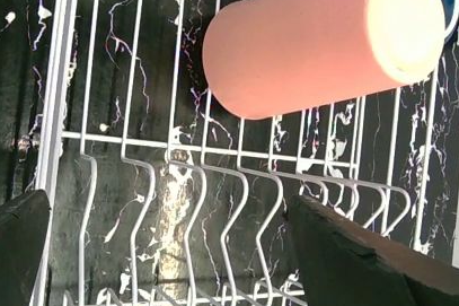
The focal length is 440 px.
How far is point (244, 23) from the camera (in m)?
0.278
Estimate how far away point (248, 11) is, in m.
0.280
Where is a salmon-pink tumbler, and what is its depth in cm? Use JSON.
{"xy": [360, 33], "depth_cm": 20.5}
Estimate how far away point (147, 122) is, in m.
0.315
